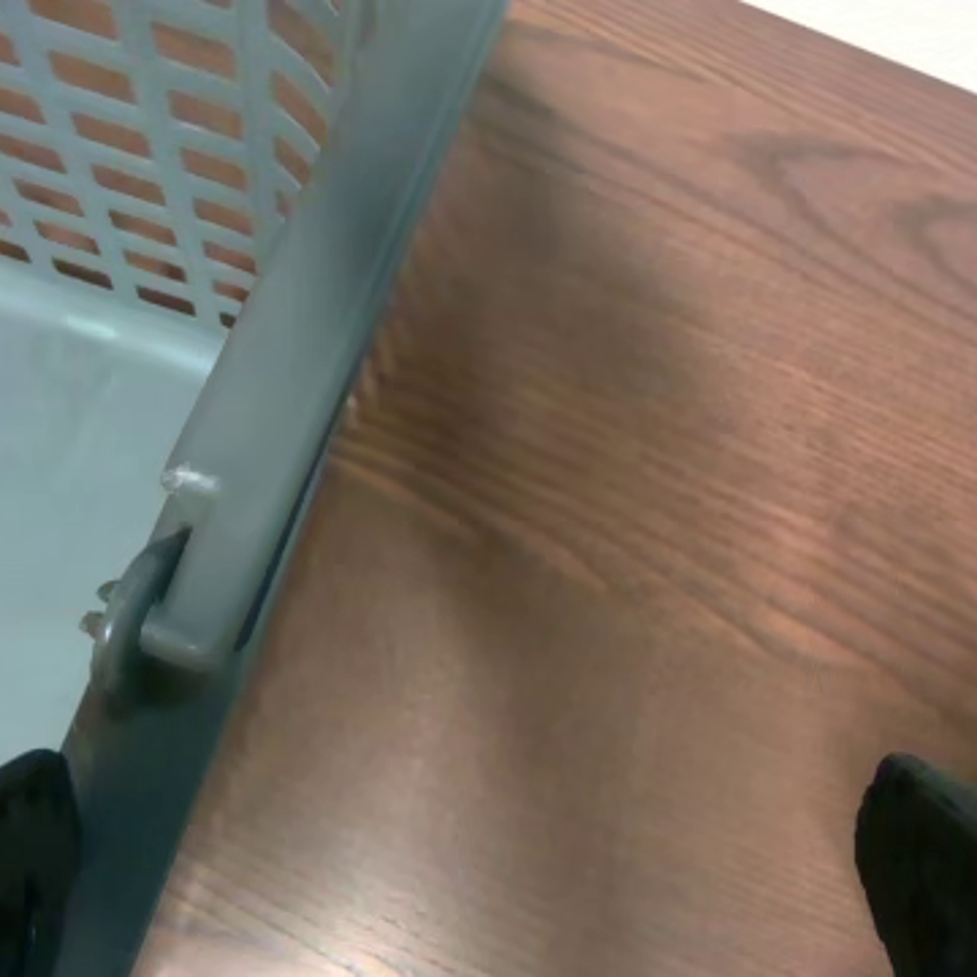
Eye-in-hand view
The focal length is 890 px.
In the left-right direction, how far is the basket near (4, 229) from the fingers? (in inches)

6.9 inches to the left.

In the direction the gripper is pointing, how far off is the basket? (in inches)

10.7 inches.

